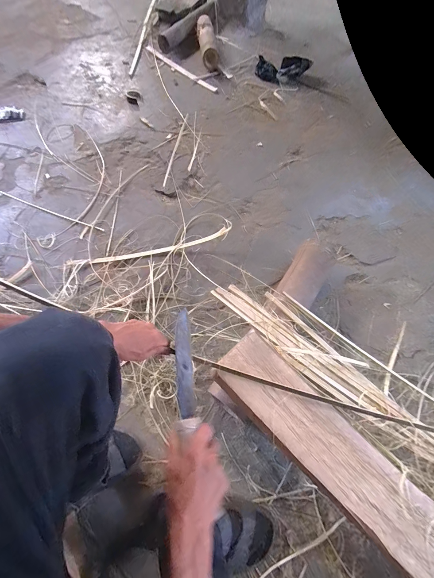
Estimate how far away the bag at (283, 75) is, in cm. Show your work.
Endpoints: (256, 65), (310, 67)
True span ≈ 25.1 cm
Apparent span = √((310 - 256)² + (67 - 65)²) = 54 px
Focal length ≈ 250 px
Depth = focal length × true span / apparent span = 250 × 25.1 / 54 = 116.2 cm
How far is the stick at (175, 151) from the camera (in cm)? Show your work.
Endpoints: (187, 113), (162, 188)
True span ≈ 29.0 cm
Apparent span = √((187 - 162)² + (188 - 113)²) = 79 px
Depth = focal length × true span / apparent span = 250 × 29.0 / 79 = 91.8 cm
